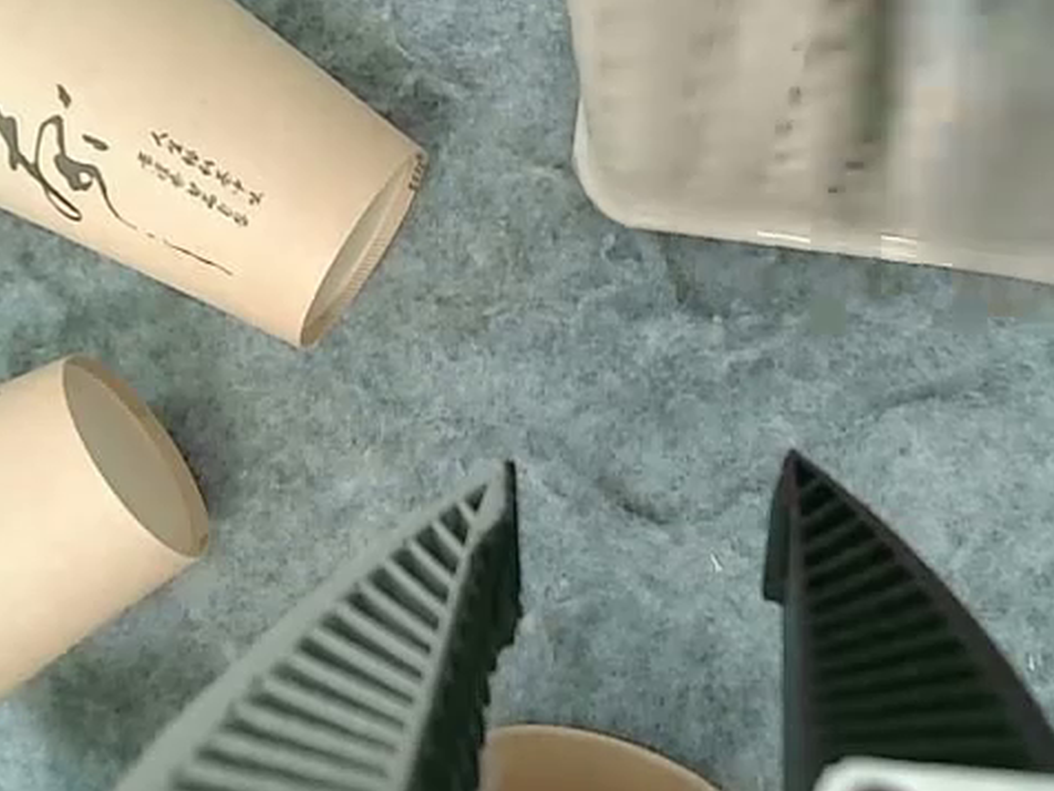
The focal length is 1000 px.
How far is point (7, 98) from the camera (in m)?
0.18
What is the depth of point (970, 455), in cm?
24.0
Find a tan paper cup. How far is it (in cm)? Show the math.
Pixel: (109, 98)
Edges: (56, 231), (242, 11)
Span in pixels = √((242 - 56)² + (231 - 11)²) = 288 px
Actual span ≈ 5.7 cm
Depth = focal length · actual span / span in pixels = 1000 · 5.7 / 288 = 19.8 cm
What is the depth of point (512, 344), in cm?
24.4
